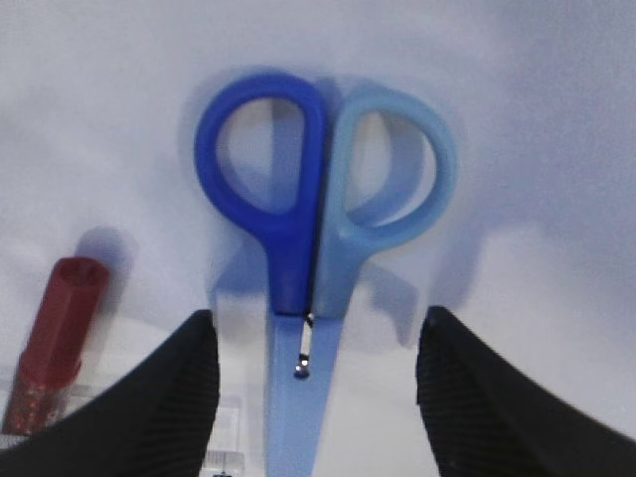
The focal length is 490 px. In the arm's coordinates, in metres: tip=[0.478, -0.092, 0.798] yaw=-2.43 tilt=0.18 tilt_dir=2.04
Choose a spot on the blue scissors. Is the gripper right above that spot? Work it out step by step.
Blue scissors: at (316, 248)
Where the gripper would land: (315, 322)
Offset right in the picture ≈ 0.000 m
Offset up in the picture ≈ 0.022 m
Picture right, in the arm's axes = (cos(yaw), sin(yaw)) = (cos(-2.43), sin(-2.43)) = (-0.757, -0.653)
Picture up, in the arm's axes = (-sin(yaw), cos(yaw)) = (0.653, -0.757)
Move = offset right * picture right + offset up * picture up = 0.000 * (-0.757, -0.653) + 0.022 * (0.653, -0.757) = (0.014, -0.017) m
Goal = tip + move = (0.478, -0.092) + (0.014, -0.017) = (0.492, -0.109) m
Distance to move = sqrt(0.014^2 + (-0.017)^2) = 0.022 m
Lined up (within 0.02 m)? 0.022 >= 0.02, so no
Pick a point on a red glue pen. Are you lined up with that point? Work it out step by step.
Red glue pen: at (47, 372)
Where the gripper would land: (315, 322)
Offset right in the picture ≈ -0.065 m
Offset up in the picture ≈ -0.008 m
Picture right, in the arm's axes = (cos(yaw), sin(yaw)) = (cos(-2.43), sin(-2.43)) = (-0.757, -0.653)
Picture up, in the arm's axes = (-sin(yaw), cos(yaw)) = (0.653, -0.757)
Move = offset right * picture right + offset up * picture up = -0.065 * (-0.757, -0.653) + (-0.008) * (0.653, -0.757) = (0.044, 0.049) m
Goal = tip + move = (0.478, -0.092) + (0.044, 0.049) = (0.522, -0.043) m
Distance to move = sqrt(0.044^2 + 0.049^2) = 0.066 m
Lined up (within 0.02 m)? 0.066 >= 0.02, so no
